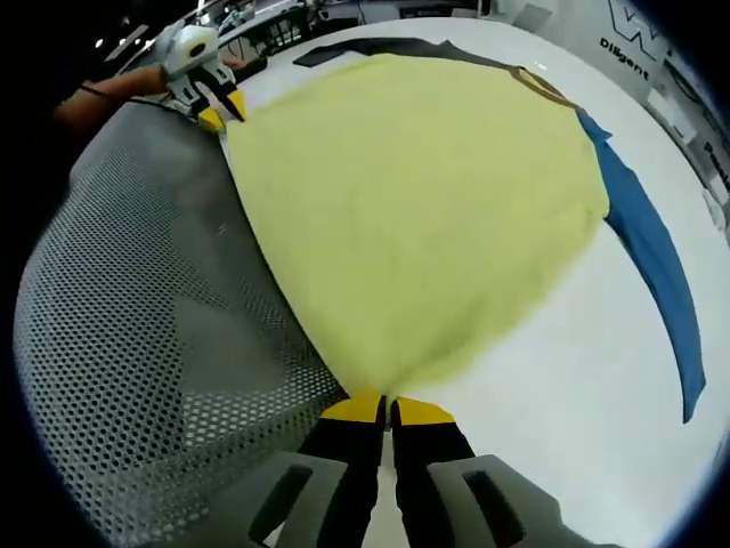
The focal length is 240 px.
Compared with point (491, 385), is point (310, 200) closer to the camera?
nope
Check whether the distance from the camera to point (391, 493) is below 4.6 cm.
nope
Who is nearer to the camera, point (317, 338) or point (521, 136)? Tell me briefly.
That's point (317, 338).
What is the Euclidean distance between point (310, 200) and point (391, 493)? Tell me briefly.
I get 20.1 cm.
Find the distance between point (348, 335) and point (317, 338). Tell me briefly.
Straight line: 1.8 cm.
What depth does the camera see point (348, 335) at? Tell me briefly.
Maybe 13.2 cm.
